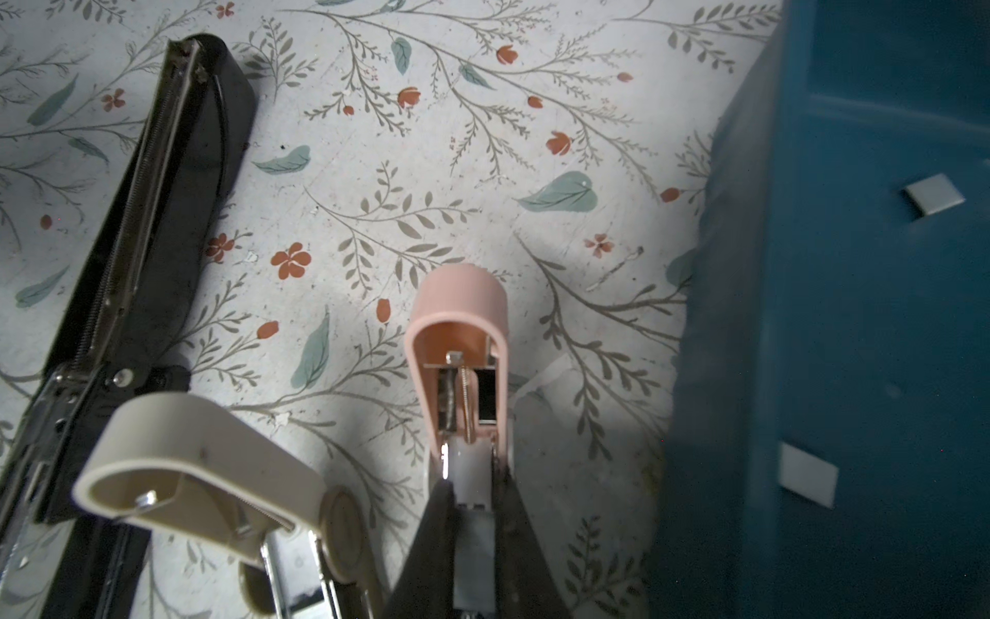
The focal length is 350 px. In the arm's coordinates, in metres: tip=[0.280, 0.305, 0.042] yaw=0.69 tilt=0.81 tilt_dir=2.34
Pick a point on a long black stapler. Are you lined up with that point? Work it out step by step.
Long black stapler: at (70, 555)
Spot straight below the gripper: (473, 496)
Offset right in the image ≈ -0.132 m
Offset up in the image ≈ -0.020 m
Image right, in the arm's axes = (cos(yaw), sin(yaw)) = (cos(0.69), sin(0.69)) = (0.771, 0.637)
Image up, in the arm's axes = (-sin(yaw), cos(yaw)) = (-0.637, 0.771)
Move = offset right × image right + offset up × image up = -0.132 × (0.771, 0.637) + (-0.020) × (-0.637, 0.771) = (-0.089, -0.100) m
Goal = tip + move = (0.280, 0.305) + (-0.089, -0.100) = (0.191, 0.205) m
Distance to move = √((-0.089)² + (-0.100)²) = 0.134 m
Lined up (within 0.02 m)? 0.134 ≥ 0.02, so no
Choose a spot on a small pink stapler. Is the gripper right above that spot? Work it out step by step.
Small pink stapler: at (476, 570)
Spot straight below the gripper: (473, 496)
Offset right in the image ≈ 0.001 m
Offset up in the image ≈ -0.015 m
Image right, in the arm's axes = (cos(yaw), sin(yaw)) = (cos(0.69), sin(0.69)) = (0.771, 0.637)
Image up, in the arm's axes = (-sin(yaw), cos(yaw)) = (-0.637, 0.771)
Move = offset right × image right + offset up × image up = 0.001 × (0.771, 0.637) + (-0.015) × (-0.637, 0.771) = (0.010, -0.011) m
Goal = tip + move = (0.280, 0.305) + (0.010, -0.011) = (0.290, 0.294) m
Distance to move = √(0.010² + (-0.011)²) = 0.015 m
Lined up (within 0.02 m)? 0.015 < 0.02, so yes
